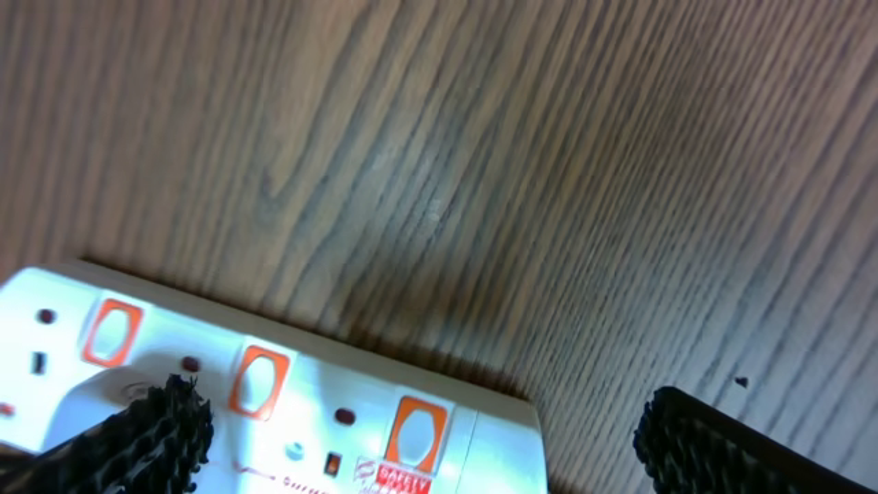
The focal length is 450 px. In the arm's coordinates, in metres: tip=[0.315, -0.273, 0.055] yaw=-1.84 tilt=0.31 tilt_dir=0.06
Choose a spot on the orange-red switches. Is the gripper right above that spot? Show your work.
Orange-red switches: at (258, 382)
Going straight down, the gripper lands at: (454, 319)
Error right in the picture ≈ -0.063 m
Error up in the picture ≈ -0.017 m
Picture right, in the arm's axes = (cos(yaw), sin(yaw)) = (cos(-1.84), sin(-1.84)) = (-0.266, -0.964)
Picture up, in the arm's axes = (-sin(yaw), cos(yaw)) = (0.964, -0.266)
Move = error right * picture right + error up * picture up = -0.063 * (-0.266, -0.964) + (-0.017) * (0.964, -0.266) = (0.000, 0.065) m
Goal = tip + move = (0.315, -0.273) + (0.000, 0.065) = (0.315, -0.208) m
Length of the move = sqrt(0.000^2 + 0.065^2) = 0.065 m
Lined up (within 0.02 m)? 0.065 >= 0.02, so no
